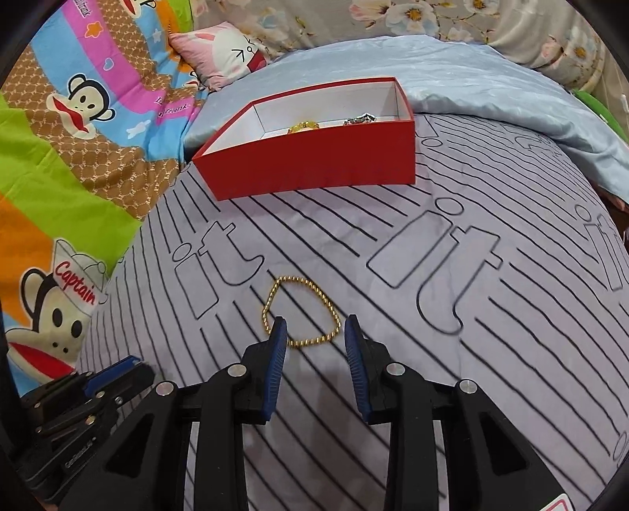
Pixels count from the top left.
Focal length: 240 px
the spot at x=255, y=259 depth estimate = 204 mm.
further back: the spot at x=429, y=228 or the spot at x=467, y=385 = The spot at x=429, y=228.
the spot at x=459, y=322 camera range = 132 mm.
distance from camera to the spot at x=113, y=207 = 322 mm.
